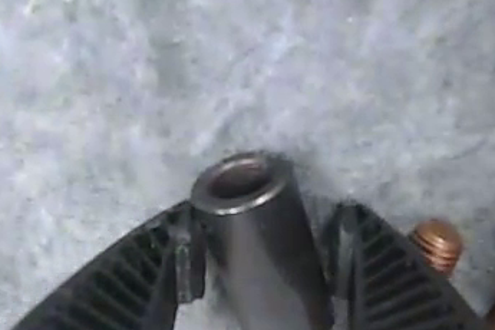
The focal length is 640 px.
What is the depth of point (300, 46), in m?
0.111
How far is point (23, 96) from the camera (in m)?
0.113
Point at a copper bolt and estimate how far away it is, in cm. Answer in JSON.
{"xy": [436, 238], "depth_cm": 12.4}
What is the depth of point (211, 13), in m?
0.108
